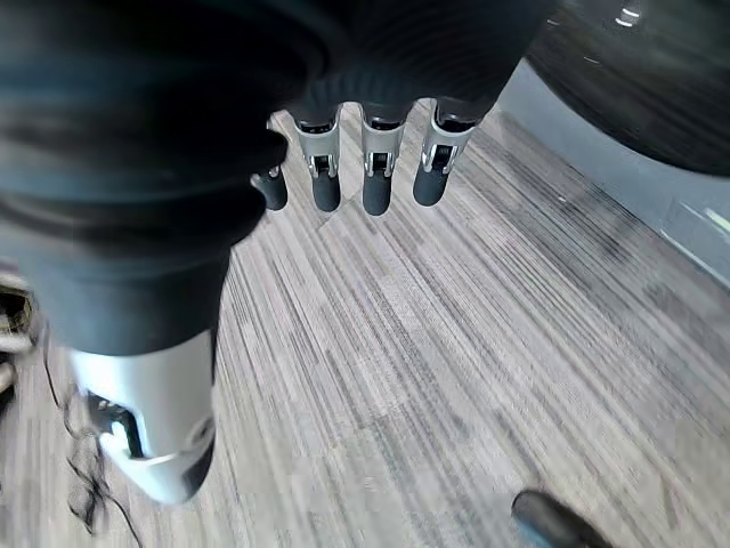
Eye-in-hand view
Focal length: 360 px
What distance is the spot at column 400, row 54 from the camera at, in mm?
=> ~75 mm
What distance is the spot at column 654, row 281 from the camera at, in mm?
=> ~509 mm
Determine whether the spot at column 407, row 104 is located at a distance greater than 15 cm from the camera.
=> no
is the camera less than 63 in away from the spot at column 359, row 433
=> yes
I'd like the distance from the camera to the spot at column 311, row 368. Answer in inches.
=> ~31.0 in
